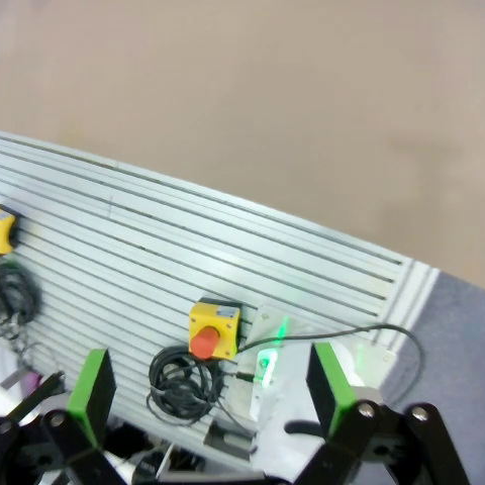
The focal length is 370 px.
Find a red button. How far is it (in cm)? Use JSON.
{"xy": [203, 343], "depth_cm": 52.0}
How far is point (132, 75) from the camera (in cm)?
38.8
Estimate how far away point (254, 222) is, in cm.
54.0
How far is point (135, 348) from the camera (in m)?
0.700
